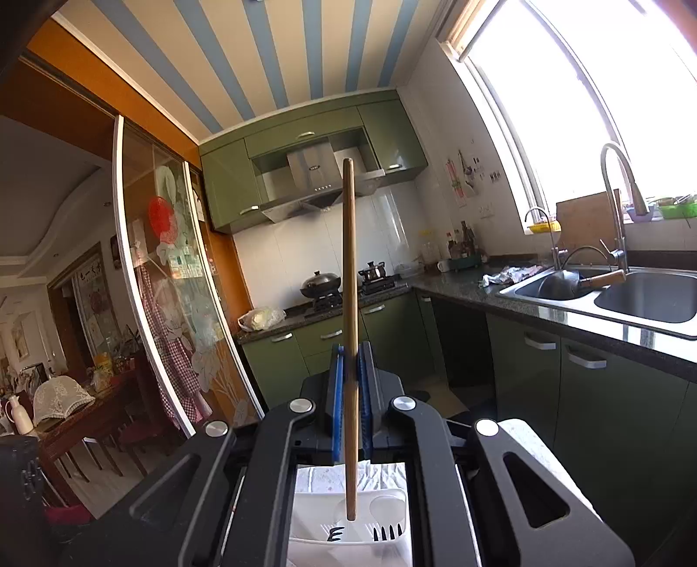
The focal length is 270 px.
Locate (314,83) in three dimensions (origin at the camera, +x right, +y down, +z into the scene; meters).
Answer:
(-0.235, -1.512, 1.556)

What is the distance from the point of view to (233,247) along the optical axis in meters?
2.235

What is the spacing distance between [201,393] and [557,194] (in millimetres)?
2094

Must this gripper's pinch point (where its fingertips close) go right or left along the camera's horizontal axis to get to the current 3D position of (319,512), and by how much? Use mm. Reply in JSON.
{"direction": "left", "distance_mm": 28}

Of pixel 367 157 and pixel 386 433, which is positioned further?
pixel 367 157

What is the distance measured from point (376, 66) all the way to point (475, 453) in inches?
87.61

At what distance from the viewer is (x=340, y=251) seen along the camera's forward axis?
2.313 m

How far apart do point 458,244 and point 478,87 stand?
43.62 inches

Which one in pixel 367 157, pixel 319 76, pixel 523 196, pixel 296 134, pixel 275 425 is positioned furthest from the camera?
pixel 367 157

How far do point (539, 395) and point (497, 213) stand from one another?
116.8 cm

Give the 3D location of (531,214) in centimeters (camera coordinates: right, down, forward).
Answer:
(102.8, -40.7, 119.7)

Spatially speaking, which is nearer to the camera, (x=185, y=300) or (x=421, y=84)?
(x=185, y=300)

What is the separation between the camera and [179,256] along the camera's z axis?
133.3cm

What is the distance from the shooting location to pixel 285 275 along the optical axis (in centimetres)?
229.3

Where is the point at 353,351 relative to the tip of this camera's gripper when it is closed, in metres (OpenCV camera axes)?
(0.002, -0.009, -0.012)

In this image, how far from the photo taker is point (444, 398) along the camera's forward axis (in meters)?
1.614

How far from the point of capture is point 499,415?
3.097ft

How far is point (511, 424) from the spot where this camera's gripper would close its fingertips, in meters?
0.452

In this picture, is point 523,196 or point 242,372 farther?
point 242,372

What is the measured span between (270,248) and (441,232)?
1.482 metres

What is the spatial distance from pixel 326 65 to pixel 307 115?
50.7cm

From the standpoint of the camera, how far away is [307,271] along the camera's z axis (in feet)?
7.553

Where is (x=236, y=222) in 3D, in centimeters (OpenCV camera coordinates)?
(-86.2, -51.4, 194.8)

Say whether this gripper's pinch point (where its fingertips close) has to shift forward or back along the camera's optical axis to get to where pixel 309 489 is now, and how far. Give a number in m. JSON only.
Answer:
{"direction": "forward", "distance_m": 0.260}

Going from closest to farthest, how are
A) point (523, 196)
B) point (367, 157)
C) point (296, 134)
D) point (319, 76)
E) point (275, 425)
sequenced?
point (275, 425) → point (523, 196) → point (319, 76) → point (296, 134) → point (367, 157)

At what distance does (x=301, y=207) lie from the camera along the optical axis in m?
2.019

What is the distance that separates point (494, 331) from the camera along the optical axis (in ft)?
2.873
